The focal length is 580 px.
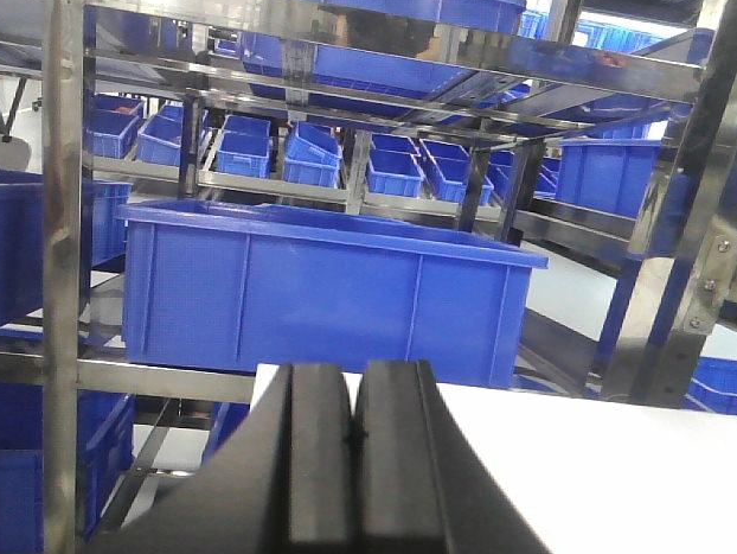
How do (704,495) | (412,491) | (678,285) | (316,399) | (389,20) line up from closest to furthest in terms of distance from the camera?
(412,491)
(316,399)
(704,495)
(389,20)
(678,285)

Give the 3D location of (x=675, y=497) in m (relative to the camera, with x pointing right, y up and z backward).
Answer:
(0.246, -0.176, -0.487)

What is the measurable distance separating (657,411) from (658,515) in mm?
186

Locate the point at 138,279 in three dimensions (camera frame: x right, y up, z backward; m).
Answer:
(-0.245, -0.003, -0.619)

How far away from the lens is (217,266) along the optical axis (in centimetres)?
62.3

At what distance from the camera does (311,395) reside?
0.104 m

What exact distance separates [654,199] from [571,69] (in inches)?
7.32

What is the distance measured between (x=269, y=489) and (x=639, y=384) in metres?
0.799

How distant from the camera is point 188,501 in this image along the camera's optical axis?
7.4cm

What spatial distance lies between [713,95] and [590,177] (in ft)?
2.310

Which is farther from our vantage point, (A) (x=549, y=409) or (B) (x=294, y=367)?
(A) (x=549, y=409)

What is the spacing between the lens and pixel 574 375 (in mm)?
841

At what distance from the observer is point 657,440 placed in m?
0.569

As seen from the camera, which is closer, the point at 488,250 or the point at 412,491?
the point at 412,491

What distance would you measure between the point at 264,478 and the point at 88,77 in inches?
23.27

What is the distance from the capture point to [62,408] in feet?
2.158

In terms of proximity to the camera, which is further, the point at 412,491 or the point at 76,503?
the point at 76,503

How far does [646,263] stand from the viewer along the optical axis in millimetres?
675

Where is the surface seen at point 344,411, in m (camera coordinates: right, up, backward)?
(-0.004, -0.023, -0.101)

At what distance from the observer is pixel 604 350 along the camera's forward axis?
0.721m

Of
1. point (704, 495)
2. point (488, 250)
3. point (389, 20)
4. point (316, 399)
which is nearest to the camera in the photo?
point (316, 399)

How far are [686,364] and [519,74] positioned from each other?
1.439 feet

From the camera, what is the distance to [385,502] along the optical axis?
7.9cm
